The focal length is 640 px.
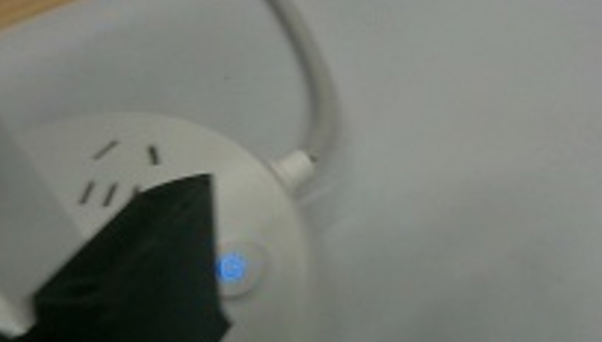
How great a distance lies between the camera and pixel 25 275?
0.137m

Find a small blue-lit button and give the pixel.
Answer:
(231,269)

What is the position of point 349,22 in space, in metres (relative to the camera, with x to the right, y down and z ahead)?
(0.020, -0.058, 0.251)

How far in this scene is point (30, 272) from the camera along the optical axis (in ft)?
0.451

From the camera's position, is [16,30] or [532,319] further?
[16,30]

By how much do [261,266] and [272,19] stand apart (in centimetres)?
12.9

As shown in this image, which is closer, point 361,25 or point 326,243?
point 326,243

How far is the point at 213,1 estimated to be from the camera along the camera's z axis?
0.870 ft

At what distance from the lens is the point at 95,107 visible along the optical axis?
237 millimetres

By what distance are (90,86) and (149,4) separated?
0.047 metres

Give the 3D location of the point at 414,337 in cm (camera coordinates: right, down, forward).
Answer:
(3.1, 4.5, 17.1)

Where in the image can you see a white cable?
[296,28]

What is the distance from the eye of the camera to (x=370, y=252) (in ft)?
0.619

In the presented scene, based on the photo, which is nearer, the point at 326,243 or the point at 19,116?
the point at 326,243

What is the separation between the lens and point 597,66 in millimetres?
223

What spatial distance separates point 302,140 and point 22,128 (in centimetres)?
9.8

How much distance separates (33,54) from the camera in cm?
25.7

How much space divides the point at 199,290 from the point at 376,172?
0.396ft

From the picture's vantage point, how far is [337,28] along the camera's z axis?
0.249 meters
